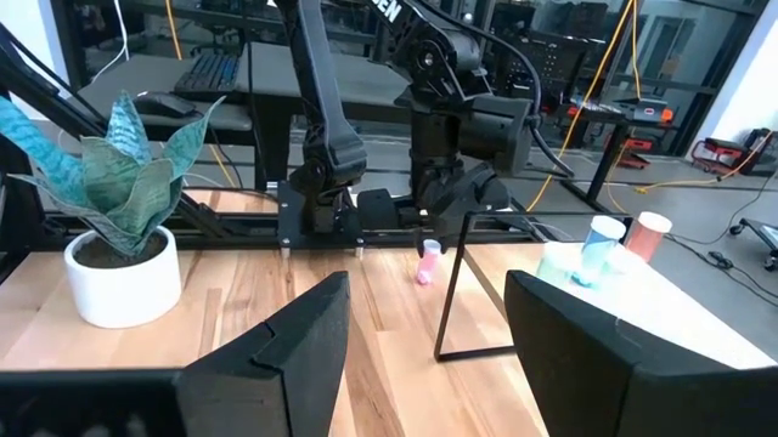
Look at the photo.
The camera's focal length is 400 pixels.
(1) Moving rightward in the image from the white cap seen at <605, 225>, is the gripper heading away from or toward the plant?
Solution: Away from.
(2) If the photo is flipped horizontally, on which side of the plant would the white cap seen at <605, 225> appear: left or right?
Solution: Left.
